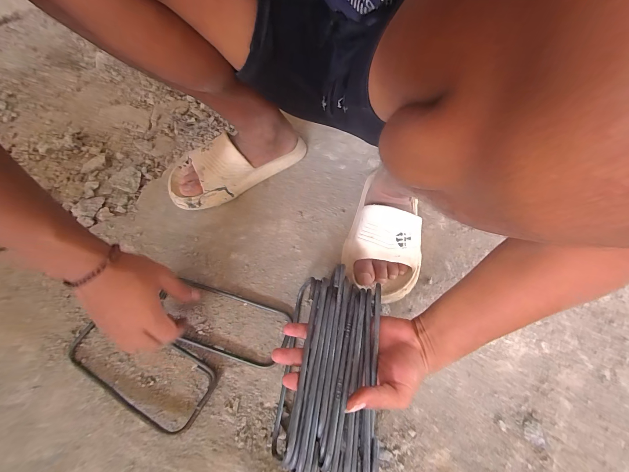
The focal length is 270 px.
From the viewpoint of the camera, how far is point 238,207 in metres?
0.493

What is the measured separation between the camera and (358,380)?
0.949 feet

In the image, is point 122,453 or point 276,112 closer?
point 122,453

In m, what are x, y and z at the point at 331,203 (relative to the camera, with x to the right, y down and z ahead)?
(0.033, -0.063, 0.505)

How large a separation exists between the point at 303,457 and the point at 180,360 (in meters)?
0.207

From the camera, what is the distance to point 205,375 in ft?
1.164

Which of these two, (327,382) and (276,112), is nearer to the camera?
(327,382)

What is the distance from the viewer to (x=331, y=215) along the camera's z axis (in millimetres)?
493

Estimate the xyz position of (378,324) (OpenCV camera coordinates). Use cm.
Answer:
(7.5, 10.3, 31.2)

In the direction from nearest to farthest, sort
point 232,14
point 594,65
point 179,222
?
point 594,65 → point 232,14 → point 179,222

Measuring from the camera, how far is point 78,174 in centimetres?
50.8

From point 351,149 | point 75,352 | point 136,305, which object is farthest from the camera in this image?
point 351,149

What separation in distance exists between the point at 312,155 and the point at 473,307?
0.412m

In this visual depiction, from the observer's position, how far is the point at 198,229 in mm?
465

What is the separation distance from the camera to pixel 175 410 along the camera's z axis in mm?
333

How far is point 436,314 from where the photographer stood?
0.301 meters

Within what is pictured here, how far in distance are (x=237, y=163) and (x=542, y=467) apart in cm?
59.4

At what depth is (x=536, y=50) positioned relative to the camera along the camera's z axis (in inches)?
3.21

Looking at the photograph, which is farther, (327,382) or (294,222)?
(294,222)

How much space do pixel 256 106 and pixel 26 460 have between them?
1.685ft

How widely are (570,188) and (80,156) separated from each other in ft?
2.409

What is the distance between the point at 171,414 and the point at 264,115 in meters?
0.435

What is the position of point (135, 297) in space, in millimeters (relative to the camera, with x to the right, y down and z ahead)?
(-197, 67, 291)
